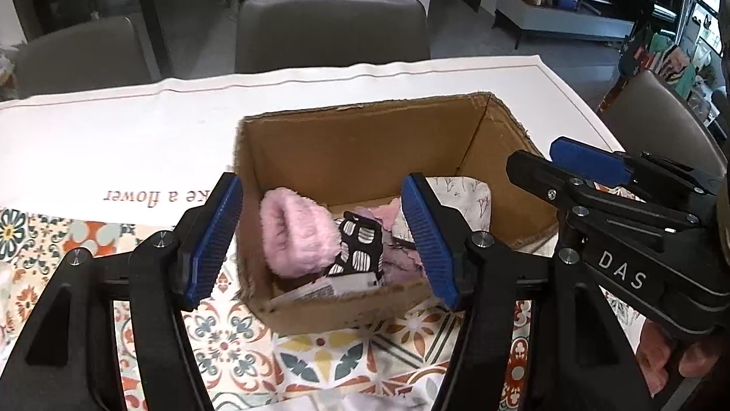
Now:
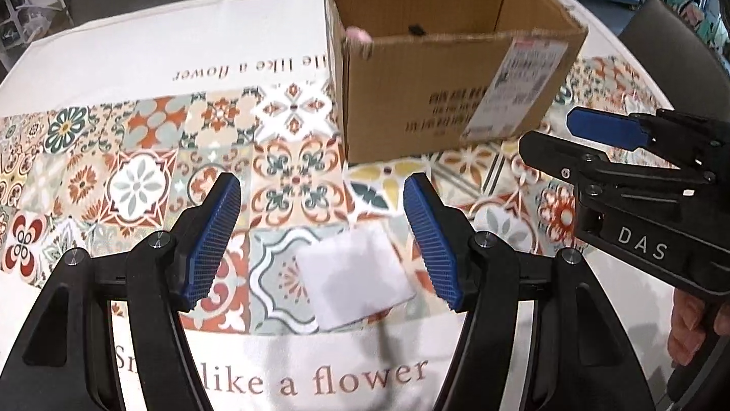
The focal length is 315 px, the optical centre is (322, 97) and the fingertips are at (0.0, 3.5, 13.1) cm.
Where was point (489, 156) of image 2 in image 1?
[438, 321]
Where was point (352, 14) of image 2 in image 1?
[277, 173]
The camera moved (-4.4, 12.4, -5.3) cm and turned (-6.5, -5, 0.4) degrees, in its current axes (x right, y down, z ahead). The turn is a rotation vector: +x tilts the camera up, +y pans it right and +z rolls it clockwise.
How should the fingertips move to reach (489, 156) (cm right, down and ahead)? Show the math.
In image 1: (438, 321)
Lens distortion: too large to triangulate
Estimated depth: about 29.9 cm
Right of the camera: about 17.9 cm
Down from the camera: about 6.3 cm
Offset = (right, down, depth) - fingertips = (17.9, 6.3, 29.9) - (0.0, 3.5, 13.1) = (17.9, 2.8, 16.8) cm
Would closing now pinch that exact spot? no
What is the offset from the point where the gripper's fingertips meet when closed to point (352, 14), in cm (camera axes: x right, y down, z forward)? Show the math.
In image 1: (277, 173)
Lens distortion: small
Corrected for the turn = (277, 173) rotated by (6.5, 5, -0.4) degrees = (306, 136)
Disparity in y = 136 - 14 = 122 px
Pixels from centre = 136 - 97 = 39 px
Depth = (focal length * move down - pixels from centre * move ahead) / disparity = (315 * 12.4 - 39 * (-5.3)) / 122 = (3906 - (-206.7)) / 122 = 4112.7 / 122 = 33.7 cm
Right of the camera: about 3.3 cm
Down from the camera: about -9.2 cm
Offset = (right, down, depth) - fingertips = (3.3, -9.2, 33.7) - (0.0, 3.5, 13.1) = (3.3, -12.7, 20.6) cm
Would closing now pinch that exact spot? no
